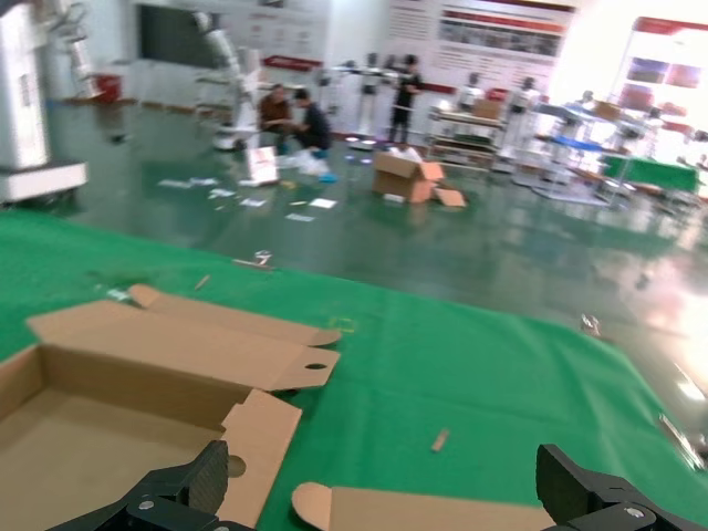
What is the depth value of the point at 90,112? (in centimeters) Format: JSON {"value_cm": 537.6}
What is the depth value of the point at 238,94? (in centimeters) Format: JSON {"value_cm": 451.0}
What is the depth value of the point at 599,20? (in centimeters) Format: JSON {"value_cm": 506.7}
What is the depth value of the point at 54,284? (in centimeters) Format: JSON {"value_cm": 61.5}
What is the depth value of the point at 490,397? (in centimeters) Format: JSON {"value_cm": 52.6}
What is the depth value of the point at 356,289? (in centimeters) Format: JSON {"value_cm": 74.2}
